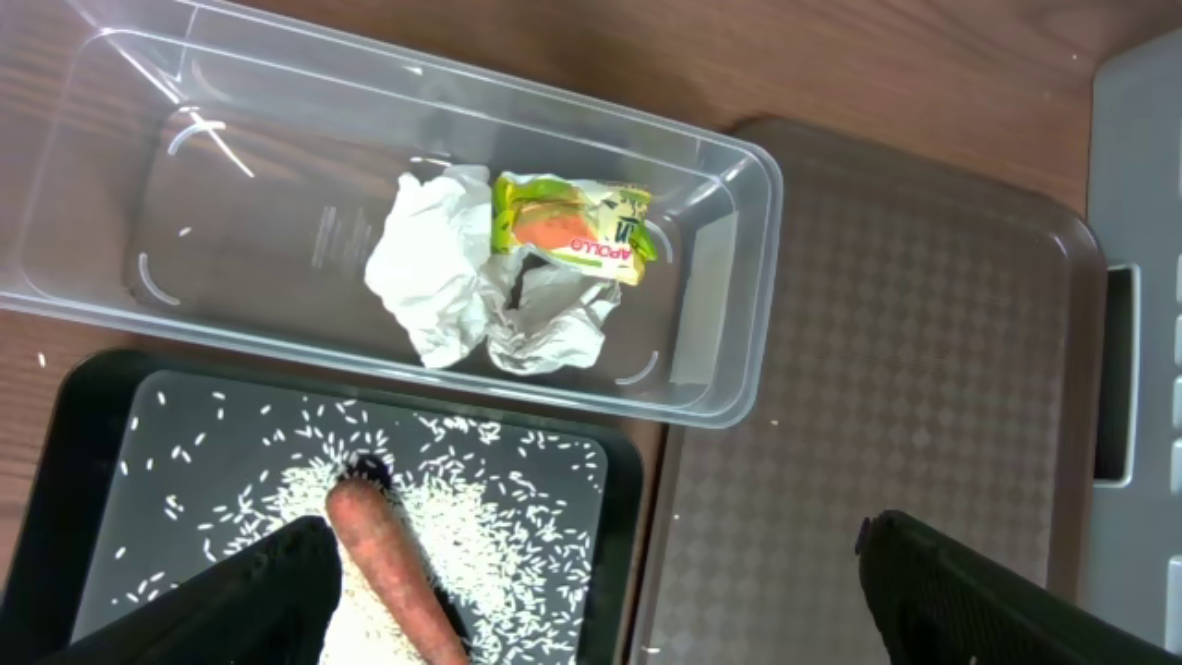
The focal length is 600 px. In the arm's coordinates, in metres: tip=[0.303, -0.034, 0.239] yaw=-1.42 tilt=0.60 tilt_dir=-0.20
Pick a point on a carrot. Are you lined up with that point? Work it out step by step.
Carrot: at (379, 545)
Spot straight below the gripper: (492, 439)
Gap right in the picture ~ -0.055 m
Gap up in the picture ~ -0.050 m
Picture right, in the arm's axes = (cos(yaw), sin(yaw)) = (cos(-1.42), sin(-1.42)) = (0.150, -0.989)
Picture up, in the arm's axes = (-sin(yaw), cos(yaw)) = (0.989, 0.150)
Move = gap right * picture right + gap up * picture up = -0.055 * (0.150, -0.989) + (-0.050) * (0.989, 0.150) = (-0.058, 0.047) m
Goal = tip + move = (0.303, -0.034) + (-0.058, 0.047) = (0.245, 0.013) m
Distance to move = sqrt((-0.058)**2 + 0.047**2) = 0.075 m
Lined up (within 0.02 m)? 0.075 >= 0.02, so no
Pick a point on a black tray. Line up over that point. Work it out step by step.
Black tray: at (80, 462)
Spot straight below the gripper: (492, 439)
Gap right in the picture ~ -0.195 m
Gap up in the picture ~ -0.010 m
Picture right, in the arm's axes = (cos(yaw), sin(yaw)) = (cos(-1.42), sin(-1.42)) = (0.150, -0.989)
Picture up, in the arm's axes = (-sin(yaw), cos(yaw)) = (0.989, 0.150)
Move = gap right * picture right + gap up * picture up = -0.195 * (0.150, -0.989) + (-0.010) * (0.989, 0.150) = (-0.039, 0.191) m
Goal = tip + move = (0.303, -0.034) + (-0.039, 0.191) = (0.264, 0.157) m
Distance to move = sqrt((-0.039)**2 + 0.191**2) = 0.195 m
Lined up to begin with (within 0.02 m)? 0.195 >= 0.02, so no
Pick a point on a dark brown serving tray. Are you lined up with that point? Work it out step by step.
Dark brown serving tray: at (920, 416)
Spot straight below the gripper: (492, 439)
Gap right in the picture ~ 0.277 m
Gap up in the picture ~ 0.013 m
Picture right, in the arm's axes = (cos(yaw), sin(yaw)) = (cos(-1.42), sin(-1.42)) = (0.150, -0.989)
Picture up, in the arm's axes = (-sin(yaw), cos(yaw)) = (0.989, 0.150)
Move = gap right * picture right + gap up * picture up = 0.277 * (0.150, -0.989) + 0.013 * (0.989, 0.150) = (0.054, -0.272) m
Goal = tip + move = (0.303, -0.034) + (0.054, -0.272) = (0.357, -0.306) m
Distance to move = sqrt(0.054**2 + (-0.272)**2) = 0.277 m
Lined up (within 0.02 m)? 0.277 >= 0.02, so no
